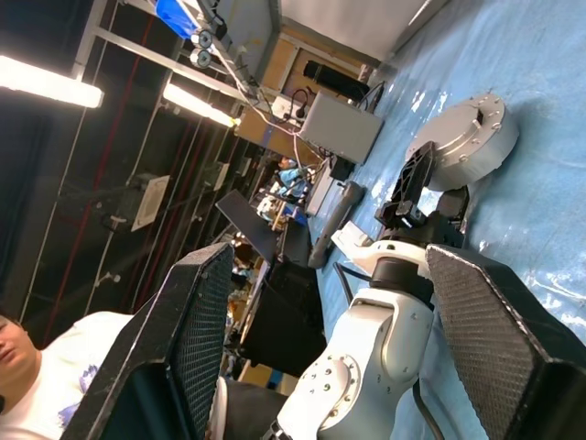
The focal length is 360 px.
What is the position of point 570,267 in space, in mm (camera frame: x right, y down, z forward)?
(154, 25, 194)

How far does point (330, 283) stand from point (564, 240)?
483mm

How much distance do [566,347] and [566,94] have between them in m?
0.28

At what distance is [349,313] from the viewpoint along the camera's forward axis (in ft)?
0.80

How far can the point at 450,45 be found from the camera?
1.928ft

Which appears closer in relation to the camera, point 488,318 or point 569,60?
point 488,318

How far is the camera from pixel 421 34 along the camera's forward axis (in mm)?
849

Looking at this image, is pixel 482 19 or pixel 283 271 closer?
pixel 482 19

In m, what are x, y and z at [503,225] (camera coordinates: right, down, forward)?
(0.158, 0.003, 0.263)

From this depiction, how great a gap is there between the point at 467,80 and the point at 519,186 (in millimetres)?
252

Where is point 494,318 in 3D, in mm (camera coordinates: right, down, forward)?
(40, 19, 70)

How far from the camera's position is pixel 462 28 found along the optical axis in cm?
56.8

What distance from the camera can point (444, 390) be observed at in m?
0.24

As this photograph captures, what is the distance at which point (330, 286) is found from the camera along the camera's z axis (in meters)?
0.66

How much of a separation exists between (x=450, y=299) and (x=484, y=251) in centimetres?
21.0

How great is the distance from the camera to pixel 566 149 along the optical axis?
0.23m

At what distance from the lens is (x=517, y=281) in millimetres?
73

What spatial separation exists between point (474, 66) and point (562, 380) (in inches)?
19.42

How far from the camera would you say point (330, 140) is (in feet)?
2.66

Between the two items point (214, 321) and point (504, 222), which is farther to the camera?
point (504, 222)

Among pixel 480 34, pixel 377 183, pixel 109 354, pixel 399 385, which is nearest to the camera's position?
pixel 109 354

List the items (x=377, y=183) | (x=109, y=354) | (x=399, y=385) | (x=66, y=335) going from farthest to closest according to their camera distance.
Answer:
(x=66, y=335) → (x=377, y=183) → (x=399, y=385) → (x=109, y=354)

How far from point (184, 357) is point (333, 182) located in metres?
0.98
